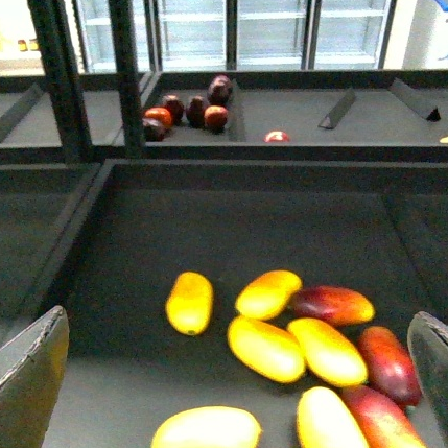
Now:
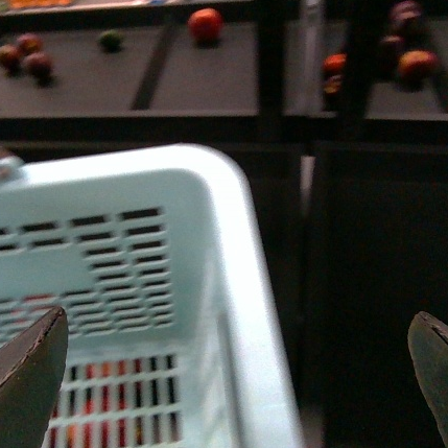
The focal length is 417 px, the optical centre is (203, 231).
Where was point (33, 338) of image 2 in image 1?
on the gripper
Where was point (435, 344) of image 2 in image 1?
on the gripper
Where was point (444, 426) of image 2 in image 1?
on the gripper
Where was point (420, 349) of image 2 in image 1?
on the gripper
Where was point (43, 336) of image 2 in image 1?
on the gripper
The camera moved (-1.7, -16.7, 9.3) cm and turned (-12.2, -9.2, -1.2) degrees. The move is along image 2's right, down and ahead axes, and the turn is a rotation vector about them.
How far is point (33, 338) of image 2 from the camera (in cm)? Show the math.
In image 1: it moves with the camera, so can't triangulate
Estimated depth ≈ 8.4 cm
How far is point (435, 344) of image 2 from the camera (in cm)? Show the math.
In image 1: it moves with the camera, so can't triangulate
Estimated depth ≈ 9.0 cm
